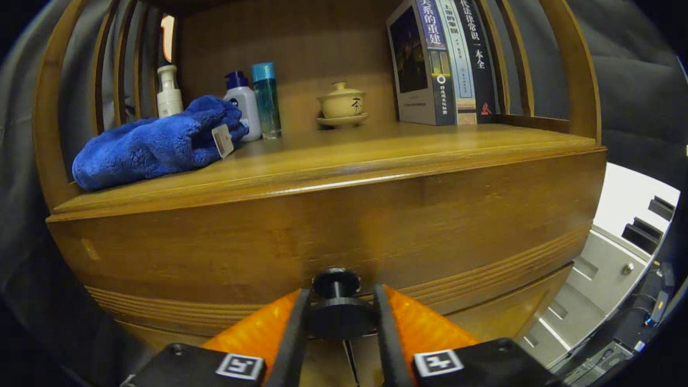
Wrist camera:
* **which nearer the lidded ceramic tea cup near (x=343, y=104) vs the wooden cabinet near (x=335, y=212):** wooden cabinet
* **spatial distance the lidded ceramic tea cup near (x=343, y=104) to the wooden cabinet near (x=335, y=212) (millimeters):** 311
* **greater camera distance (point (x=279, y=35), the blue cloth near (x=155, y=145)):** point (x=279, y=35)
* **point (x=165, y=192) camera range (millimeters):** 136
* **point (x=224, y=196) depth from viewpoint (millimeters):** 134
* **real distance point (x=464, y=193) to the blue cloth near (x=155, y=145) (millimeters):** 235
